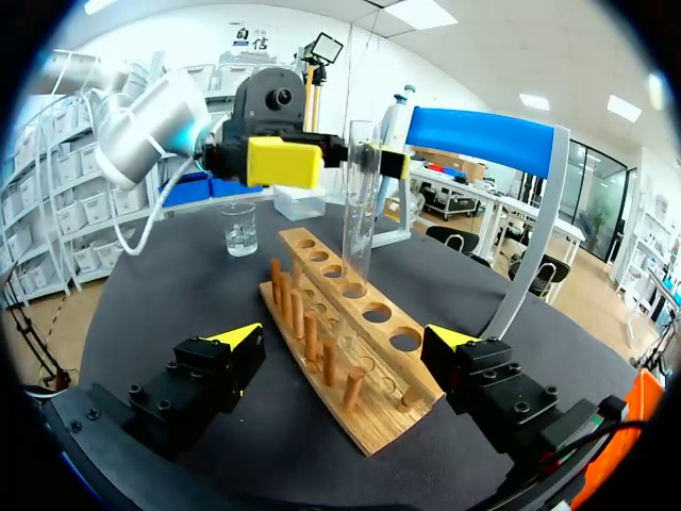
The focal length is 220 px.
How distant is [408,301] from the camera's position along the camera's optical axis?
0.974ft

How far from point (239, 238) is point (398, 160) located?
0.293 metres

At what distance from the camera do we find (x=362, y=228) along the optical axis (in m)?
0.144

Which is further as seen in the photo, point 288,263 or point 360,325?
point 288,263

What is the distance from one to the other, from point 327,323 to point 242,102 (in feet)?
0.772

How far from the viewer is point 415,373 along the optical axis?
111 mm

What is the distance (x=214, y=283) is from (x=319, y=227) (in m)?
0.275

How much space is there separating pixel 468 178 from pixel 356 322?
3396 mm

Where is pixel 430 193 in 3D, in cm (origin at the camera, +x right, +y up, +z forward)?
(127.1, 82.1, 310.9)

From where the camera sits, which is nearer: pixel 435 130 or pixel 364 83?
pixel 435 130

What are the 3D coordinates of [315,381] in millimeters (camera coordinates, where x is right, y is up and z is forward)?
(-26, -115, 169)

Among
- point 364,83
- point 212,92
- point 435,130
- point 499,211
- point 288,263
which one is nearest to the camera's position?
point 435,130

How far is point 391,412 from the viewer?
14.4cm

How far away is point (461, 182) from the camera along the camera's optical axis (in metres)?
1.718

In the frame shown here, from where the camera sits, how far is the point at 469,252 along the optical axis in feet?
3.716

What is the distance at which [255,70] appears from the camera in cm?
124.7

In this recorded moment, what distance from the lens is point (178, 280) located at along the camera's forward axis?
0.284 m

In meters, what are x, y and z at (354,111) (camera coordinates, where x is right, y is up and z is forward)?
(0.121, 1.676, 2.383)

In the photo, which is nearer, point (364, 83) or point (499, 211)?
point (499, 211)

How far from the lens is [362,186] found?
13.3cm

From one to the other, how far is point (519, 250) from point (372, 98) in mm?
2825

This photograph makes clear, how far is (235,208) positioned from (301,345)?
10.90 inches

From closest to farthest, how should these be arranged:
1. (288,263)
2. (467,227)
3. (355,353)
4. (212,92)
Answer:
(355,353), (288,263), (212,92), (467,227)
